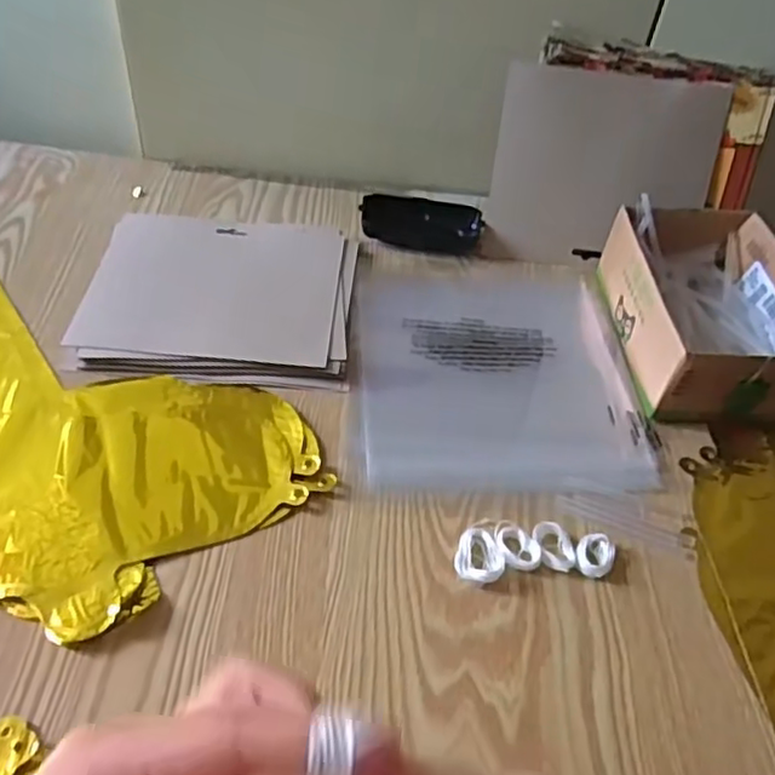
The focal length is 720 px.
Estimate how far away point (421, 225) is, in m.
0.672
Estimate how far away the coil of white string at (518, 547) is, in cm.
44.6
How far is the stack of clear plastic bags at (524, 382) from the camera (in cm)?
55.7
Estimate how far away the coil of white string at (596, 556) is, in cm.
44.4
